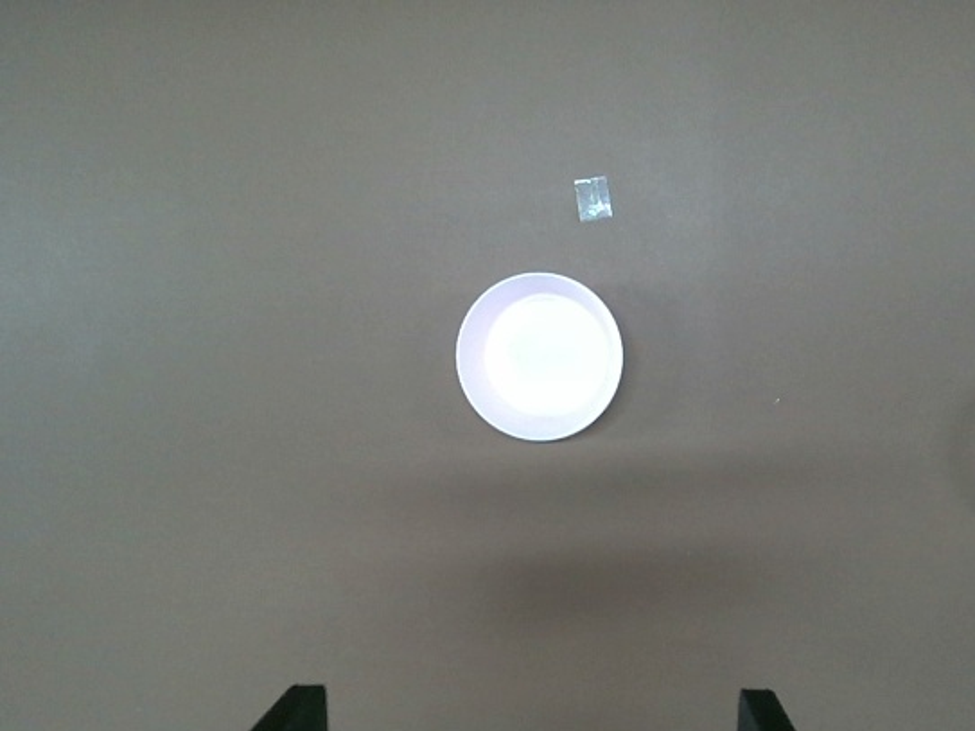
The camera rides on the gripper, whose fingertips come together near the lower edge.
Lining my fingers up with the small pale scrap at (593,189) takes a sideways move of 2 cm right.
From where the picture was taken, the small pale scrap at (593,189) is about 52 cm away.
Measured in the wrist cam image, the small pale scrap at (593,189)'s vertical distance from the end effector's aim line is 22 cm up.
